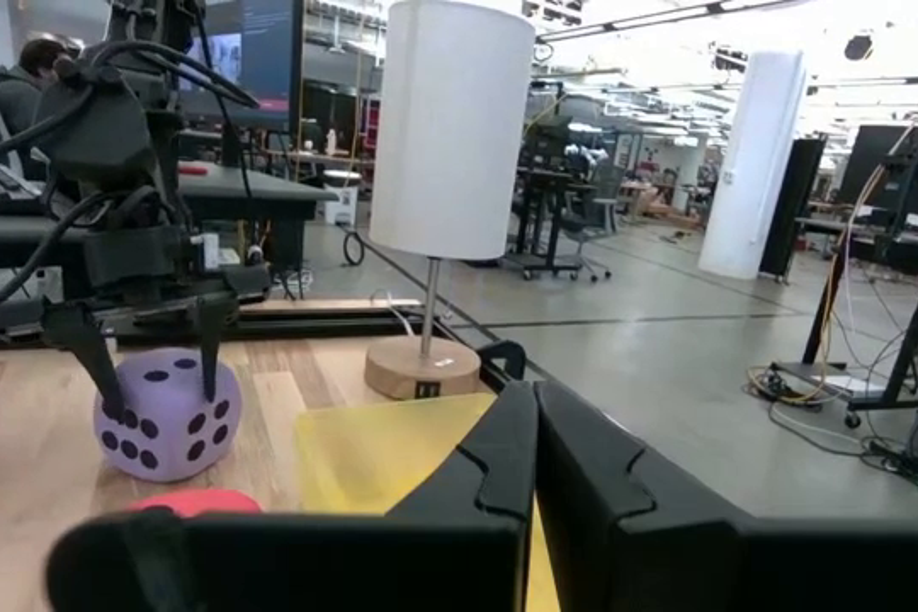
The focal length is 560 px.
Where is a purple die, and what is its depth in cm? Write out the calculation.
Location: (170, 436)
Edge pixels: (167, 349), (167, 481)
Span in pixels = 481 − 349 = 132 px
Physical span ≈ 10.8 cm
Distance from the camera = focal length × physical span ÷ span in pixels = 560 × 10.8 ÷ 132 = 45.8 cm
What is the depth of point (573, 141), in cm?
544.3
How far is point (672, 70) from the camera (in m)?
5.826
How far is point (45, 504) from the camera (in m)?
0.396
